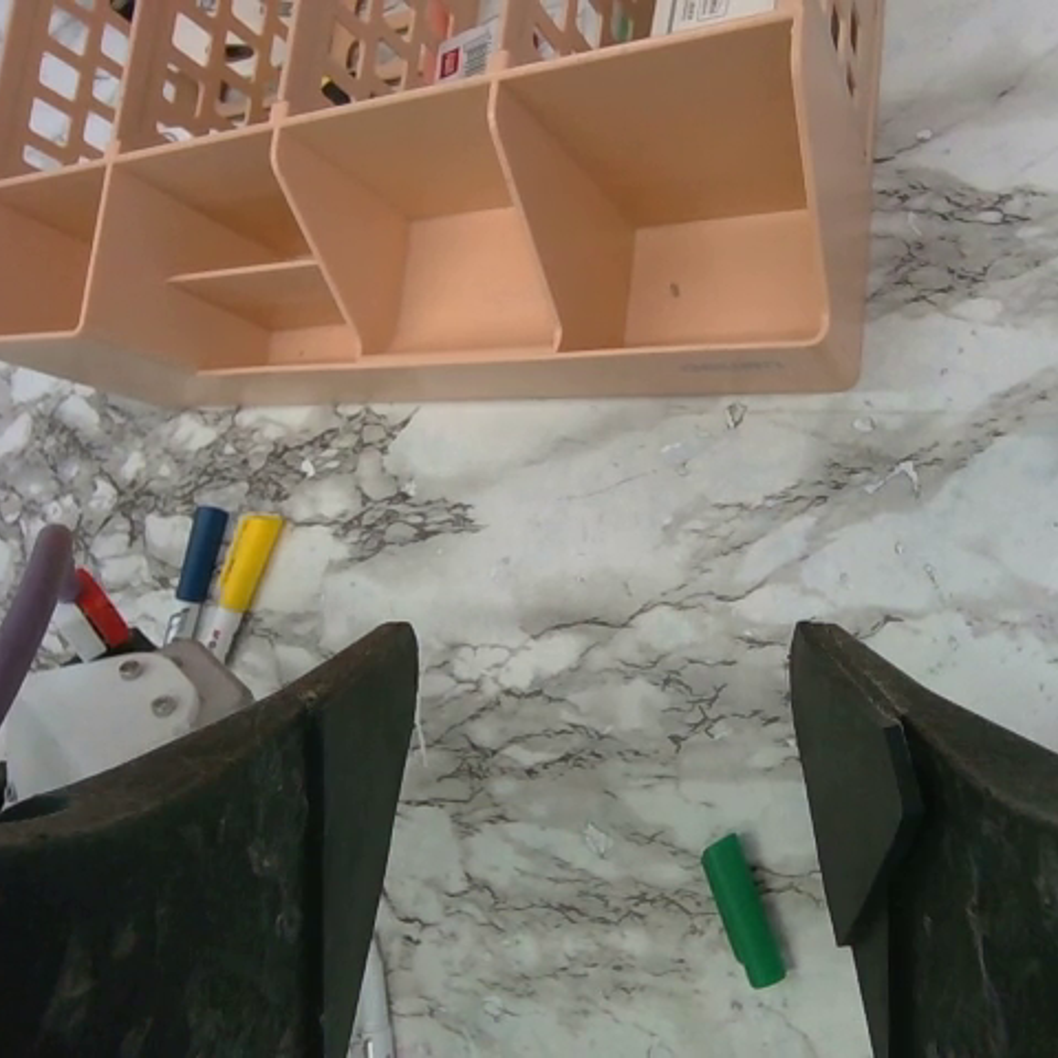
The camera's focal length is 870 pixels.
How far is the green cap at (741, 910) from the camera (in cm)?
23.2
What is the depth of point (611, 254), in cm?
28.8
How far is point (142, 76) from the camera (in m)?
0.301
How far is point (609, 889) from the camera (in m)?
0.276
